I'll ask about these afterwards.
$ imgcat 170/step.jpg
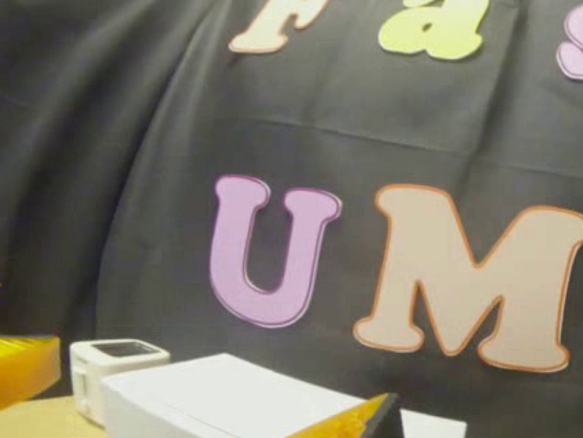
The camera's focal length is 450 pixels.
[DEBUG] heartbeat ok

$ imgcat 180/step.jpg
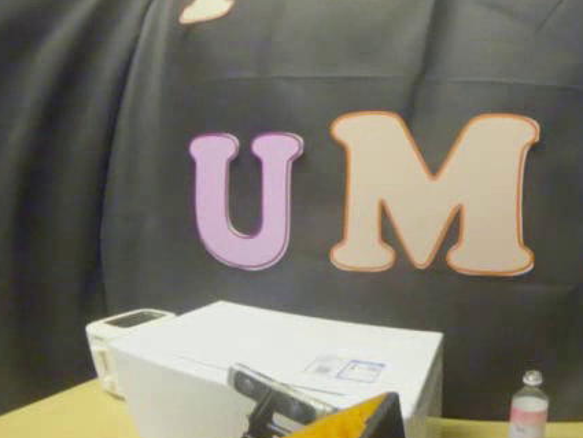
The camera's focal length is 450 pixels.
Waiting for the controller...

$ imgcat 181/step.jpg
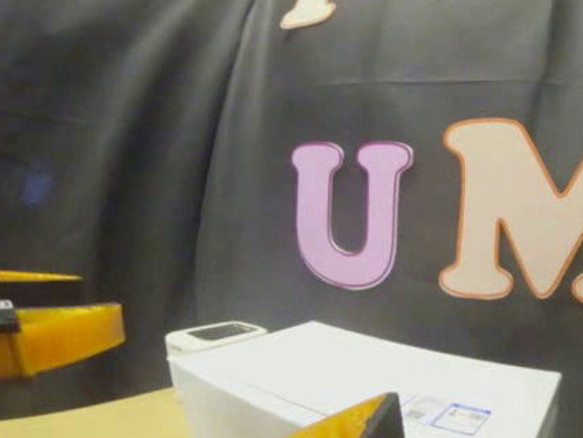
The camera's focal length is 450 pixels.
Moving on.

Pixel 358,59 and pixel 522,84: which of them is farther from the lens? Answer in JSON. {"answer": "pixel 358,59"}
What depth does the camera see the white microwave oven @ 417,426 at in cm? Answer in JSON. {"answer_cm": 36.7}
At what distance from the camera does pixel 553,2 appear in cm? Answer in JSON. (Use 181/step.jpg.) {"answer_cm": 53.6}
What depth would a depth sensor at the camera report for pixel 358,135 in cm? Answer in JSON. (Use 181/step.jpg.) {"answer_cm": 78.3}
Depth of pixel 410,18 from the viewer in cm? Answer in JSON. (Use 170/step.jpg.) {"answer_cm": 80.1}
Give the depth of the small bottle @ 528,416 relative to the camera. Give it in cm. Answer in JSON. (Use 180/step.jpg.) {"answer_cm": 52.9}
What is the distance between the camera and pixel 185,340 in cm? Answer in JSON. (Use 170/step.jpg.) {"answer_cm": 89.1}
